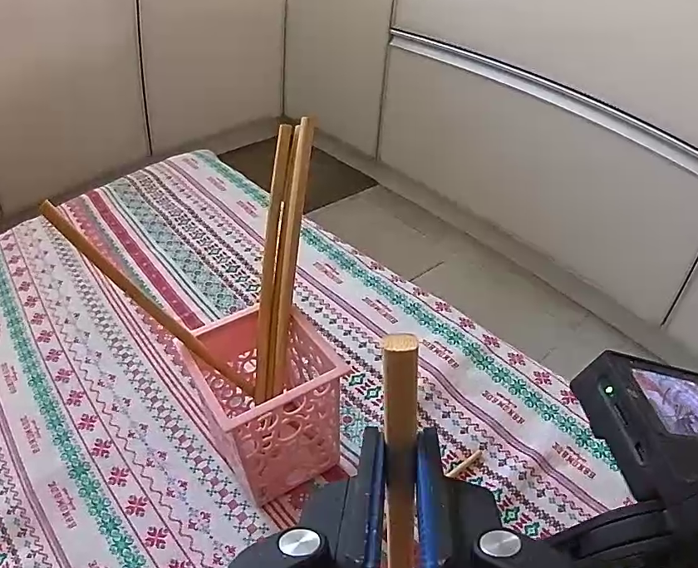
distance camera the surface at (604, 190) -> 30.3 inches
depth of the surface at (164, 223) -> 21.5 inches
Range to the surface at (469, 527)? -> 3.3 inches
